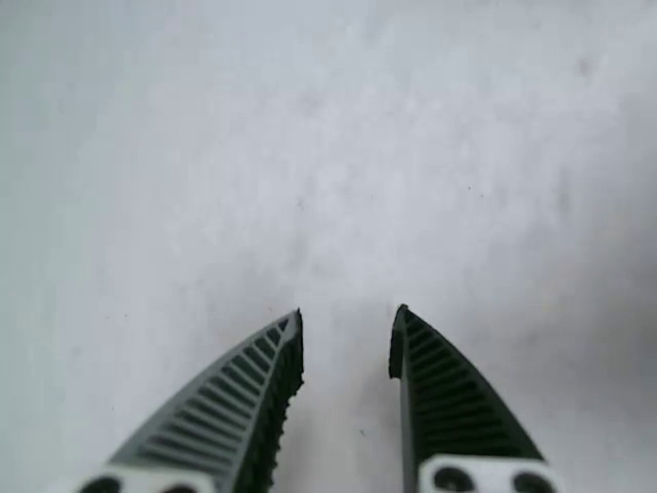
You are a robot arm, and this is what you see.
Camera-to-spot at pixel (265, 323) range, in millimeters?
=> 162 mm
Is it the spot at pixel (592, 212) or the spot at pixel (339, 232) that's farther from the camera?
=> the spot at pixel (339, 232)
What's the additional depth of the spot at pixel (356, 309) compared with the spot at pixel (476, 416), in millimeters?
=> 60 mm
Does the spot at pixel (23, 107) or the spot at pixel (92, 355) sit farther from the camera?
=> the spot at pixel (23, 107)
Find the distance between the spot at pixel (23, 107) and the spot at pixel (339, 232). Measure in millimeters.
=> 243 mm
